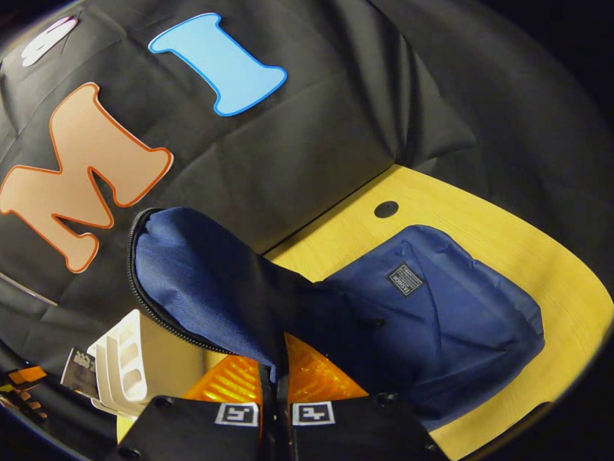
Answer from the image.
what is distance of the spot at x=78, y=237 to the camera
Use a full sentence.

The distance between the camera and the spot at x=78, y=237 comes out to 30.0 cm.

What's the depth to the spot at x=443, y=205? Use a full sentence.

The z-distance from the camera to the spot at x=443, y=205 is 40.4 cm.

How far from the camera would you say the spot at x=284, y=65 is? Use a full sentence.

The range from the camera to the spot at x=284, y=65 is 35.3 cm.

Depth of the spot at x=198, y=331 from the viewer? Use a full sentence.

The spot at x=198, y=331 appears at a camera distance of 9.2 cm.

The spot at x=298, y=88 and the spot at x=78, y=237: distance? Use a full sentence.

A string stretched from the spot at x=298, y=88 to the spot at x=78, y=237 would measure 54.0 cm.

How distant is the spot at x=395, y=195 from the spot at x=248, y=402? Use a full sentence.

The distance of the spot at x=248, y=402 from the spot at x=395, y=195 is about 50.6 cm.

